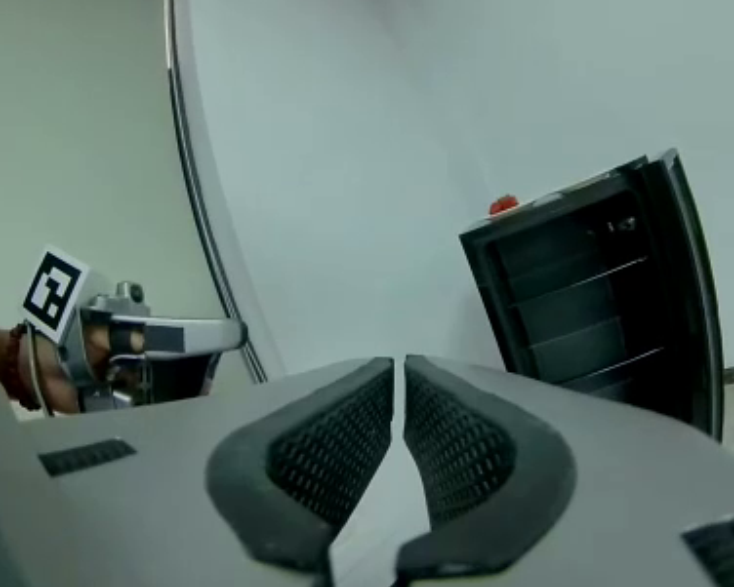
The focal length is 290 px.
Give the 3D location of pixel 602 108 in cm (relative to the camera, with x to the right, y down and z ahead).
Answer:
(83.3, -61.7, 70.1)

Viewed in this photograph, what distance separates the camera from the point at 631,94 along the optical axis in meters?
0.605

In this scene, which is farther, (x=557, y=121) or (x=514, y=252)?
(x=557, y=121)

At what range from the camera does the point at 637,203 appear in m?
0.401

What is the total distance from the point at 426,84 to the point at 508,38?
452 millimetres

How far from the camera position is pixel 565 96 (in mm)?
774

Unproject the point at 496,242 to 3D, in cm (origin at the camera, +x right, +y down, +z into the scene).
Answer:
(26.2, -9.5, 55.4)

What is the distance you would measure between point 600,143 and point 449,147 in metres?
0.659

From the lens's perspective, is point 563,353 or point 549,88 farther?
point 549,88

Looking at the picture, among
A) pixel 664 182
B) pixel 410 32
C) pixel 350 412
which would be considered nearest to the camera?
pixel 350 412

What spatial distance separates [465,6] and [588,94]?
0.706 m

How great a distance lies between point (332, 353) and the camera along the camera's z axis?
774 millimetres

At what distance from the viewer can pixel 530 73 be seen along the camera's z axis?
82.3cm

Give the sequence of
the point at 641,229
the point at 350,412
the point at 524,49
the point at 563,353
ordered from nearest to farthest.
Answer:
the point at 350,412, the point at 641,229, the point at 563,353, the point at 524,49

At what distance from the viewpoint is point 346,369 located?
0.361 ft

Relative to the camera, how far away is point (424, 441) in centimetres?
10.5

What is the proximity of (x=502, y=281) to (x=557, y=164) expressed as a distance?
724 mm

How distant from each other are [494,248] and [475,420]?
54.9cm

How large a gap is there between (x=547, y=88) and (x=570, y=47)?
7.33 inches

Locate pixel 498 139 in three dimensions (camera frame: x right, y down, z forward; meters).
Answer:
(0.550, -0.630, 1.034)

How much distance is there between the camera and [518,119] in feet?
3.089

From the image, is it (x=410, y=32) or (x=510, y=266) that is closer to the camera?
(x=510, y=266)

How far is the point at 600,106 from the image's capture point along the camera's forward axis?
2.305ft
